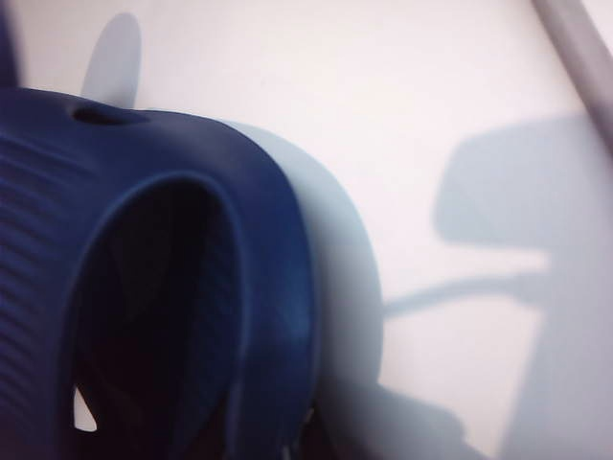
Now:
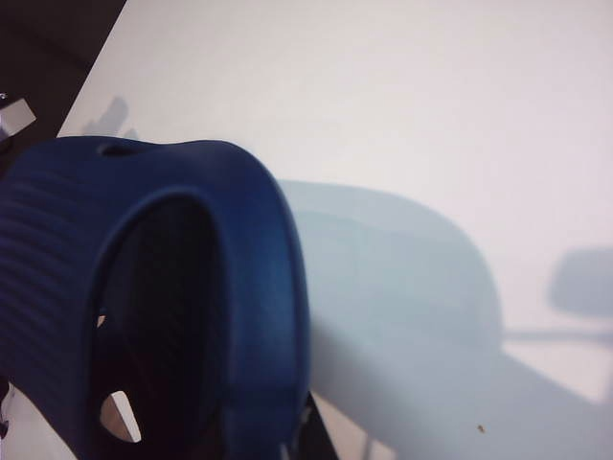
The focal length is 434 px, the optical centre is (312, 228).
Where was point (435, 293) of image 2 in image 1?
hidden
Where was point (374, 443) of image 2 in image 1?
out of view
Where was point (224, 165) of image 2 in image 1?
on the gripper
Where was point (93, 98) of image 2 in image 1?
out of view
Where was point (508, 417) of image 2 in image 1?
out of view
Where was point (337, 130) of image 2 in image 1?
hidden
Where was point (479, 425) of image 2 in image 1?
out of view
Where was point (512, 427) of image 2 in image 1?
out of view
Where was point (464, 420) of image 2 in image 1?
out of view
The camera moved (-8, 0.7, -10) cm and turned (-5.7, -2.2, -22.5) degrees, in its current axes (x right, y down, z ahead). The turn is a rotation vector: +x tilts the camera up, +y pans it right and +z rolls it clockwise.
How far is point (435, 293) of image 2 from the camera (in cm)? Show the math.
In image 1: hidden, so can't triangulate
Depth by eye ≈ 22.4 cm
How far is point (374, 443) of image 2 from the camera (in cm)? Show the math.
In image 1: out of view, so can't triangulate
Depth by eye ≈ 21.8 cm
